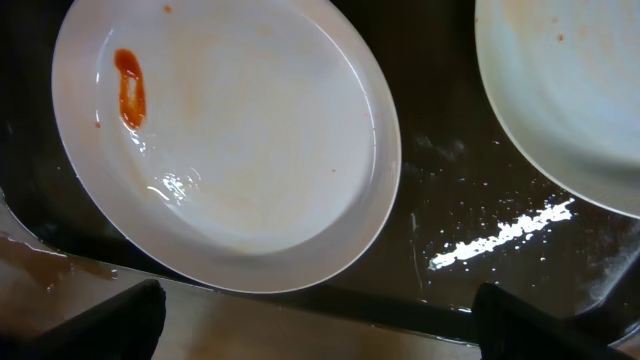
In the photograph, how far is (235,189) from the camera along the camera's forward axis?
0.205 m

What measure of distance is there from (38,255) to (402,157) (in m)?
0.304

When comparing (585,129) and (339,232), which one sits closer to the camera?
(585,129)

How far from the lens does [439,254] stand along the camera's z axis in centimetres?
19.9

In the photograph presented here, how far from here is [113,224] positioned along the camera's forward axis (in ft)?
0.704

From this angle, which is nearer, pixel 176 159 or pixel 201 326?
pixel 176 159

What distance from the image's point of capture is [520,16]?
0.451 ft

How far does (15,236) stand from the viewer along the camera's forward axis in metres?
0.263

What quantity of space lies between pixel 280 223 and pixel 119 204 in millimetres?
115

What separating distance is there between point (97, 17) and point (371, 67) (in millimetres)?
148

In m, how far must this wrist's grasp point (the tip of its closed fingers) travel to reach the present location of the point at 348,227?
0.103

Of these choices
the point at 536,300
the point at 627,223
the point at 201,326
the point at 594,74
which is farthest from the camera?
the point at 201,326

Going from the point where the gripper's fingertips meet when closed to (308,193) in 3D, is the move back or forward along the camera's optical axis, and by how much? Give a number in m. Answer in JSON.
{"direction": "forward", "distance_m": 0.100}

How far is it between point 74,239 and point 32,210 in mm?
36

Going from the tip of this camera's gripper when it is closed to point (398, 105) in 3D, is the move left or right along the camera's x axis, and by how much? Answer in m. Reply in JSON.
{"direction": "right", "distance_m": 0.041}

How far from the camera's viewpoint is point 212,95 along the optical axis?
7.10 inches

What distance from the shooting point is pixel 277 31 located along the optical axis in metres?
0.159

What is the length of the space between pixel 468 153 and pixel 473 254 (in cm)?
6.6

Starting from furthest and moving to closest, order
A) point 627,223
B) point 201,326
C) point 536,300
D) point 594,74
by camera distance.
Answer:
point 201,326
point 536,300
point 627,223
point 594,74

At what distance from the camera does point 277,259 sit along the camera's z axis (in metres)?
0.218

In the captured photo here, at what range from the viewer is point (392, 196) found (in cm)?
16.9

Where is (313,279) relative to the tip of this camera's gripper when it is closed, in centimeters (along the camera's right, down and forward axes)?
(-0.2, 2.9, 11.1)

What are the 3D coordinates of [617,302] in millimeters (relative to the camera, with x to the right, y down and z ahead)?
(175, 72, 188)

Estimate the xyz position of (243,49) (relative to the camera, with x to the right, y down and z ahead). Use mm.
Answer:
(-38, -66, 166)

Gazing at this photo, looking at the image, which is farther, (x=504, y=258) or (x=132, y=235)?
(x=132, y=235)

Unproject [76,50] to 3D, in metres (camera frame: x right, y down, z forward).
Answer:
(-0.136, -0.073, 0.182)

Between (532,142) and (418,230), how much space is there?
0.250ft
